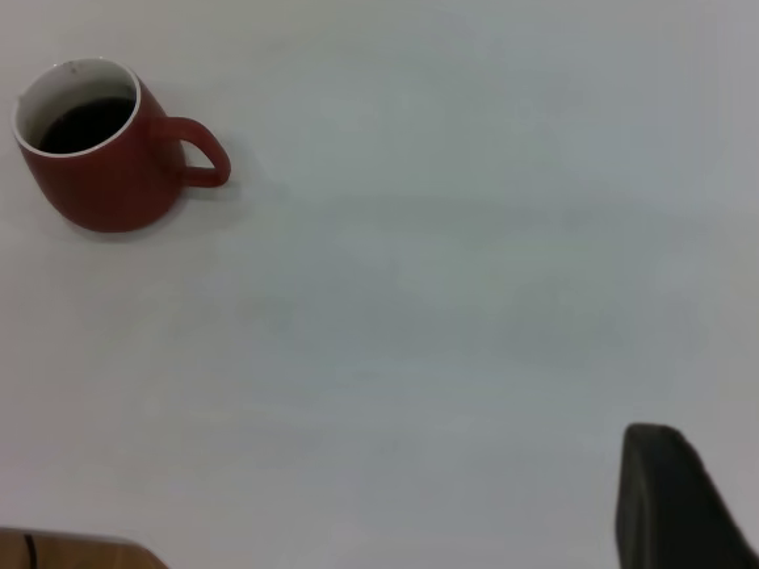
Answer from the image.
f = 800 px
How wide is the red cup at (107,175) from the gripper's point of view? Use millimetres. About 93 mm, judging by the image.
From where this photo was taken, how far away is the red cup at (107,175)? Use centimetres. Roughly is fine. Maybe 52 cm.
